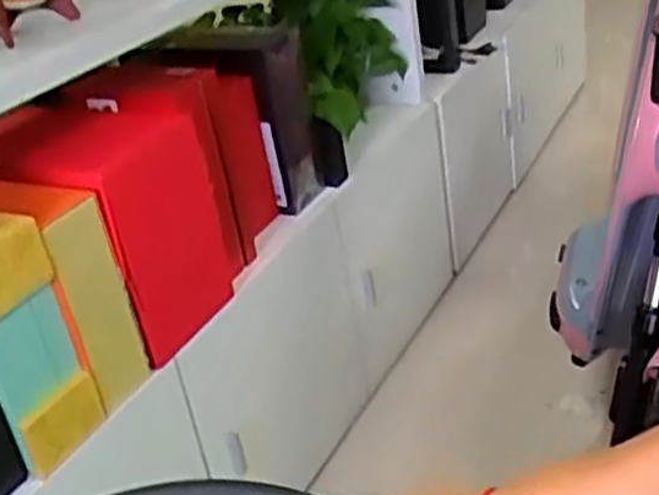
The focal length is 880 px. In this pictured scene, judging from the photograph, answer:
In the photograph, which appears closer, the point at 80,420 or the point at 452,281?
the point at 80,420

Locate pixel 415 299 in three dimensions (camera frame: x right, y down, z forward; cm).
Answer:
(16.3, 9.7, 164.8)

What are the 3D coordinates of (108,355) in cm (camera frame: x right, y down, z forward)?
(-24.2, 11.8, 100.5)

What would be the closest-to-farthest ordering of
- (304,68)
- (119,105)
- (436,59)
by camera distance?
(119,105) → (304,68) → (436,59)

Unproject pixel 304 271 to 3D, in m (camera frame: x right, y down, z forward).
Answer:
(-0.036, 0.035, 1.315)

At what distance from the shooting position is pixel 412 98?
1.69 m

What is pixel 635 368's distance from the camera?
942mm

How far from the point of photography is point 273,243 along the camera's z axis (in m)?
1.27

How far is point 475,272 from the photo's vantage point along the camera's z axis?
5.916 ft

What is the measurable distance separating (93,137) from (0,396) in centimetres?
38.9

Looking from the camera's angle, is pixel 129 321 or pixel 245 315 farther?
pixel 245 315

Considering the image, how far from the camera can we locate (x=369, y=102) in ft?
5.35

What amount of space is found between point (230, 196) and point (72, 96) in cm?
23.4

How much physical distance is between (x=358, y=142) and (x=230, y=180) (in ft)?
1.04

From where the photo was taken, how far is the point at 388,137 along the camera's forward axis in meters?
1.53

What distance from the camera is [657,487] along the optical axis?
342mm

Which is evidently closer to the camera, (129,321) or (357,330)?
(129,321)

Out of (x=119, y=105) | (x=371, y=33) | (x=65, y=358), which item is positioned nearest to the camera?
(x=65, y=358)

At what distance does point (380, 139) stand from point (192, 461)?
643 mm

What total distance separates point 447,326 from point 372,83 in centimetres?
50.7

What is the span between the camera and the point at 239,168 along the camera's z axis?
3.999 ft

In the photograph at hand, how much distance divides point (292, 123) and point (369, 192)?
21.2cm

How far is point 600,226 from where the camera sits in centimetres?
137.6
